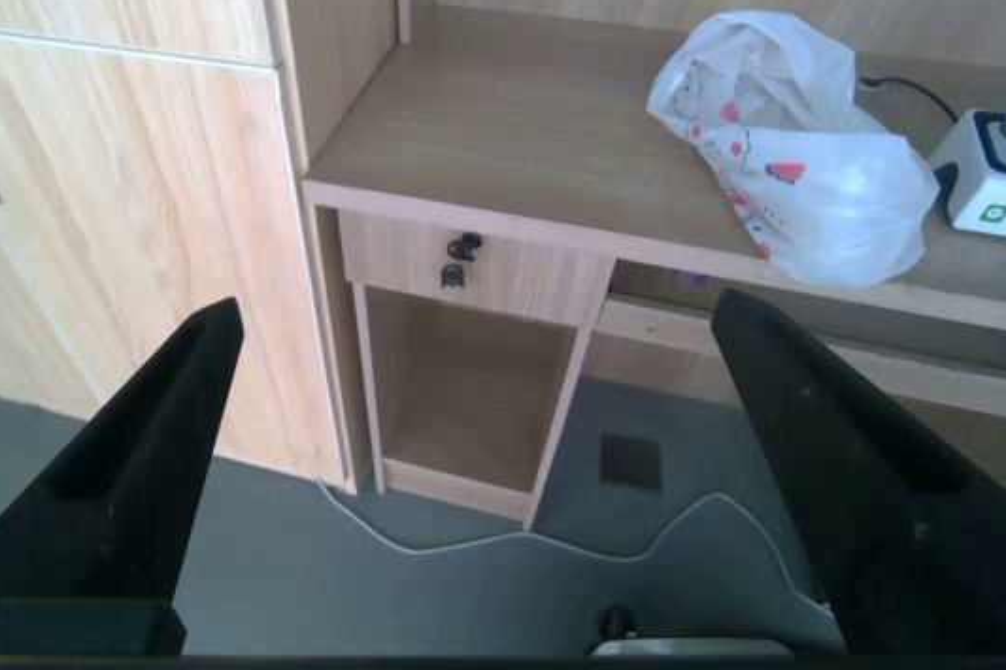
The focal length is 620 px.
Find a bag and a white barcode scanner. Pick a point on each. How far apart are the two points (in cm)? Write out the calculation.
Bag: pixel (825, 180), depth ≈ 47.7 cm
White barcode scanner: pixel (976, 157), depth ≈ 55.7 cm
Gap in the image plane ≈ 19.2 cm
Depth gap = 55.7 - 47.7 = 8.0 cm
Total distance = √(gap in the image plane² + depth gap²) = √(19.2² + 8.0²) = 20.8 cm
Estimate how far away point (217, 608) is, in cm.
99.7
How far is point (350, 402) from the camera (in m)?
0.908
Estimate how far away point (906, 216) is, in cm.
48.8
